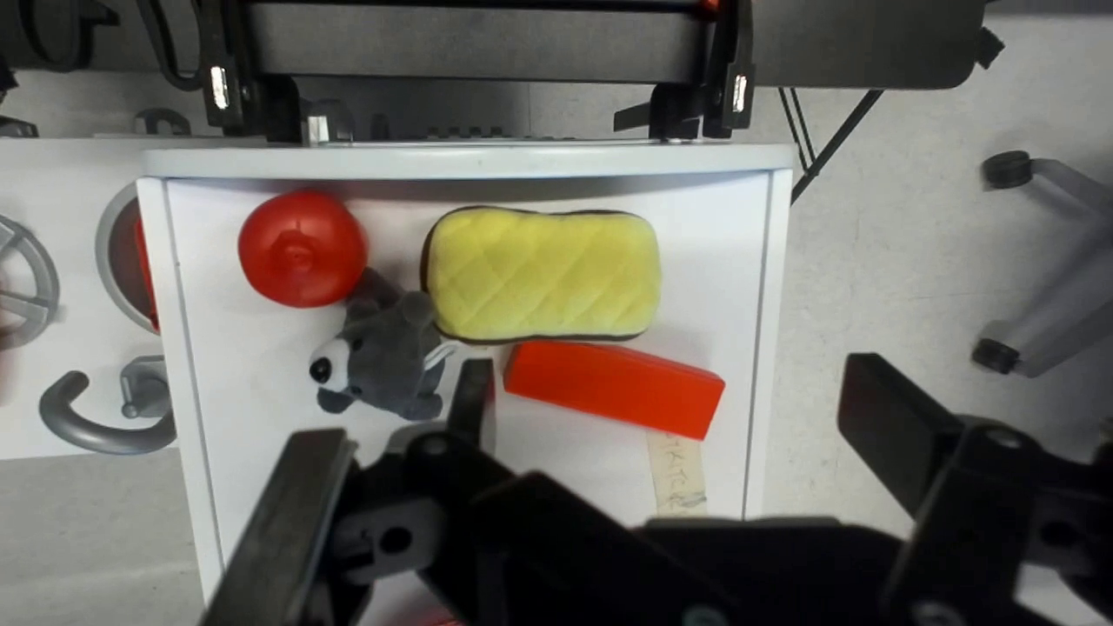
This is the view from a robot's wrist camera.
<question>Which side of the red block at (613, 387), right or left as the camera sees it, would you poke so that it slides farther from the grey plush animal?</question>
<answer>Left.</answer>
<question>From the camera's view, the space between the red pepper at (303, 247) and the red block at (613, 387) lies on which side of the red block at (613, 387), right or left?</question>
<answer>Left.</answer>
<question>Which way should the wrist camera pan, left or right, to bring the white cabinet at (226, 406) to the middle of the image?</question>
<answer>Left.</answer>
